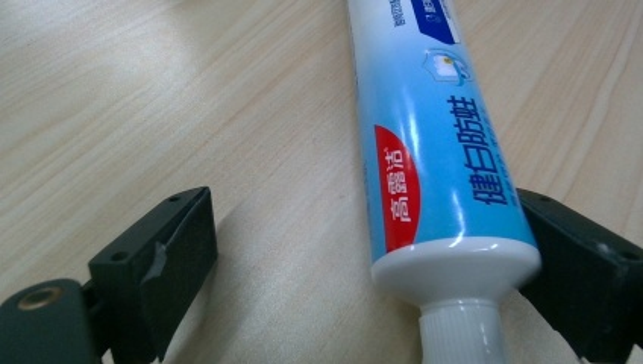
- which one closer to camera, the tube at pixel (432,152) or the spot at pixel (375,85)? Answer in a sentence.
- The tube at pixel (432,152) is the nearer one.
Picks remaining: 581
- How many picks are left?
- There are 581 picks left.
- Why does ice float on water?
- Ice floats because it is less dense than liquid water.
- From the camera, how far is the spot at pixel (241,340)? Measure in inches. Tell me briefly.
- 3.7 in, roughly.
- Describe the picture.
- A blue and white tube with Chinese writing and a red patch lies on a light wood-grain surface, with black gripper fingers on either side.
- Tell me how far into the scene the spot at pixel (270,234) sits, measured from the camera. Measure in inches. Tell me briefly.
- Looks like 4.2 in.
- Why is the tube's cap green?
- It's not green; the cap is white.
